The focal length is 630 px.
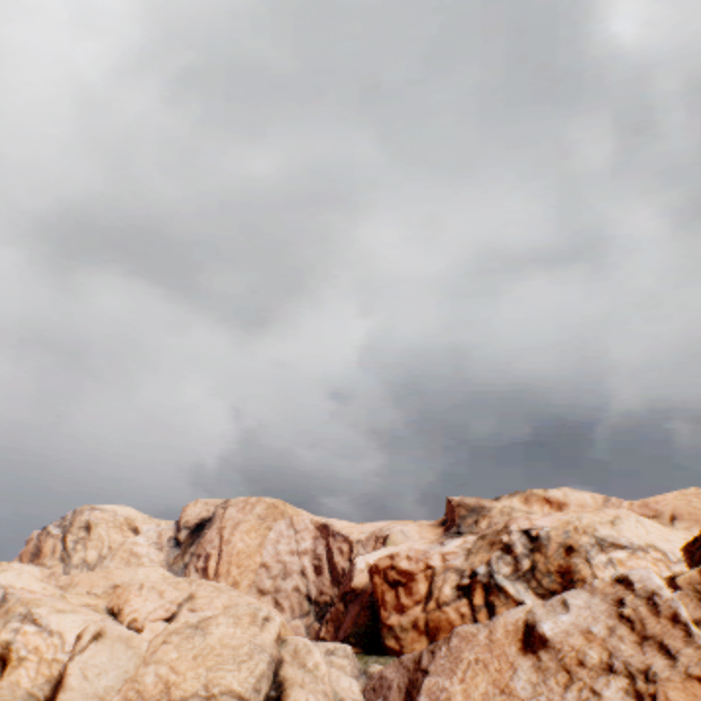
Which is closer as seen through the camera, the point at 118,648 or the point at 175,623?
the point at 175,623

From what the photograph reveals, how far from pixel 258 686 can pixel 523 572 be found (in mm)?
58408

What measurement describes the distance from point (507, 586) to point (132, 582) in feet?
138

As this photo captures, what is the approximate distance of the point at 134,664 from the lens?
11.7 m

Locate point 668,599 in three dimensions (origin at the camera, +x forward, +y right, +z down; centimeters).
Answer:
(991, 512, 411)

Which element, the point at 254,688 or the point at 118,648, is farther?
the point at 118,648

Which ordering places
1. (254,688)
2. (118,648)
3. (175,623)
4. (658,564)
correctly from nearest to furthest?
(254,688) → (175,623) → (118,648) → (658,564)

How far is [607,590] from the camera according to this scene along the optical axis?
35.1 ft

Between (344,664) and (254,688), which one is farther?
(344,664)

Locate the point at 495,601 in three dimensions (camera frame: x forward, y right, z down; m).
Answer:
(58.63, 14.05, 24.87)

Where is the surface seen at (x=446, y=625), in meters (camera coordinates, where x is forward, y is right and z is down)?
(60.79, 9.75, 28.44)

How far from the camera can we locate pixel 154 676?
906cm

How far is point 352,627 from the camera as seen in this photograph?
234 ft

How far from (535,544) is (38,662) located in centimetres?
4694

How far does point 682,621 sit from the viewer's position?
31.3 feet

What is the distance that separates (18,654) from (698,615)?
166 feet

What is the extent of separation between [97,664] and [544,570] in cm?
5674

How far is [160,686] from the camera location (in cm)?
882

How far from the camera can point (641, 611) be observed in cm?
999

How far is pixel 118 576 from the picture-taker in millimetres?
73679

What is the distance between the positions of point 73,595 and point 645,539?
61.1 m

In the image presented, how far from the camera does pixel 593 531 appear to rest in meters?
60.7

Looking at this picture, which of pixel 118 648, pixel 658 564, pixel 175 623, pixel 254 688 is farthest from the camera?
pixel 658 564
